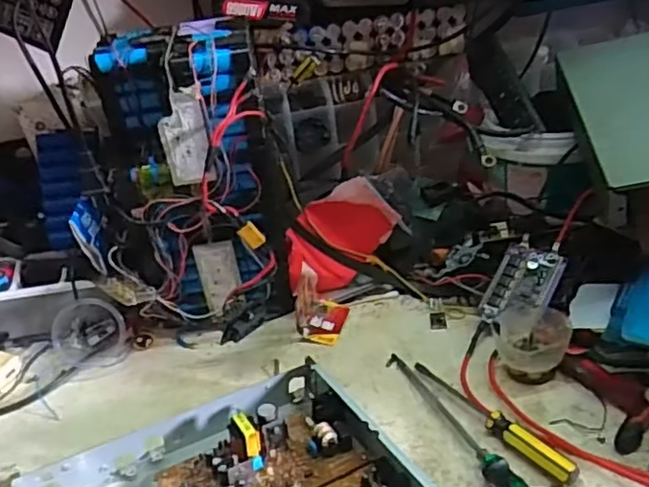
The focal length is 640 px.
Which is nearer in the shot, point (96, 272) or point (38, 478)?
point (38, 478)

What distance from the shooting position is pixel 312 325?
2.146 ft

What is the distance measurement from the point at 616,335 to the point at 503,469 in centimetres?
14.5

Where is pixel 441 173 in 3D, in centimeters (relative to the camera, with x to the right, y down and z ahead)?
(14.6, -8.7, 80.1)

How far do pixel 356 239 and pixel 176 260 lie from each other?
20.1cm

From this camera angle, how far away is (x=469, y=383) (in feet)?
1.86

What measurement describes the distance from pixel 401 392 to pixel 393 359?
0.04 metres

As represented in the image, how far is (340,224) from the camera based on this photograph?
2.333 feet

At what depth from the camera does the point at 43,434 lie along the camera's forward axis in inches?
22.59

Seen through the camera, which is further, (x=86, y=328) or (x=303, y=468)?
(x=86, y=328)

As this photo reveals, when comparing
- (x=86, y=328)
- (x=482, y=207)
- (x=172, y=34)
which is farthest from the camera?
(x=482, y=207)

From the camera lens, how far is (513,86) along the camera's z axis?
0.70m

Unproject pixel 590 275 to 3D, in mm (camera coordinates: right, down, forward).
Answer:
(248, 30, 597)

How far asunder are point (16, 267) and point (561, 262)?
1.857 ft

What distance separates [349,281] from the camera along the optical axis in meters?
0.70

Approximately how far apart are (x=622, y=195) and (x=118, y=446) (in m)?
0.45

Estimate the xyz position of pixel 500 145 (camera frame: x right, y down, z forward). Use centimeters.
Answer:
(18.9, -10.5, 68.5)

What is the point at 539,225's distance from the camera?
67.1 cm

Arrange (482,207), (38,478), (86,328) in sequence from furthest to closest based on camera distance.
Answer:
(482,207)
(86,328)
(38,478)

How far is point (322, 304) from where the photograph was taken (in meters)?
0.68

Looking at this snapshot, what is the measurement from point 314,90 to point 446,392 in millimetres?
376

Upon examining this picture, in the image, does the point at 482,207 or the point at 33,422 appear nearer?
the point at 33,422

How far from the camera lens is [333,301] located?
26.82 inches
